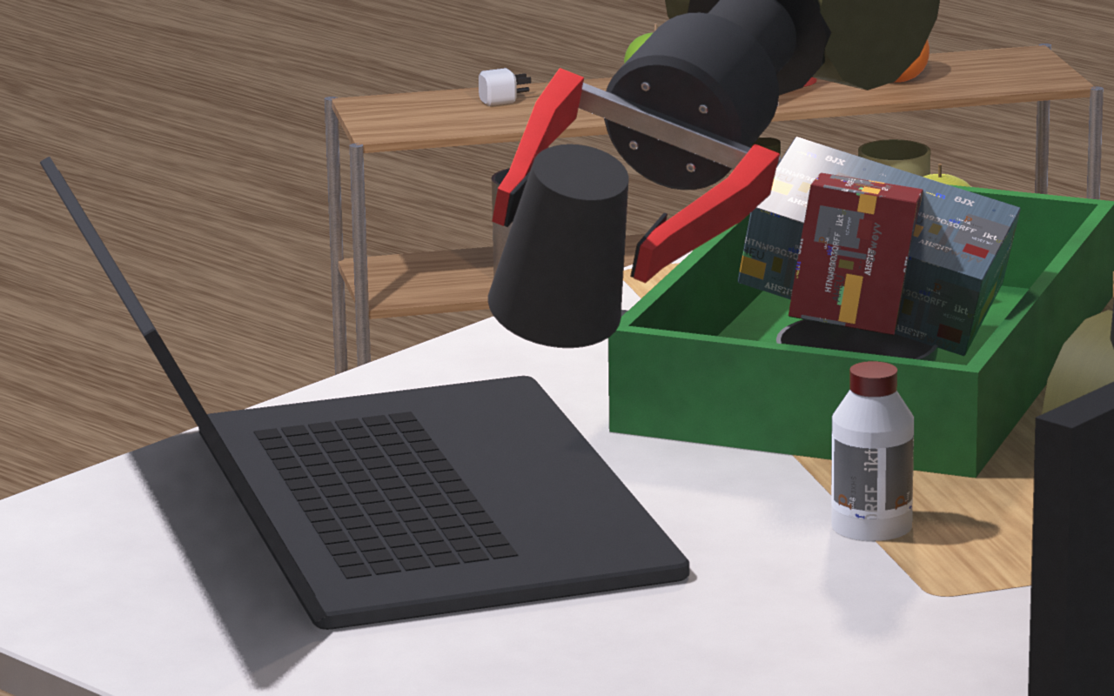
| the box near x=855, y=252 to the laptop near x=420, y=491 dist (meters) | 0.34 |
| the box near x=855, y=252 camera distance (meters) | 2.66 |
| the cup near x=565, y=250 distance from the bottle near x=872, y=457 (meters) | 0.57 |
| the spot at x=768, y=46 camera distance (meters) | 2.15 |
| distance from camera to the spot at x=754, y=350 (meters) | 2.64 |
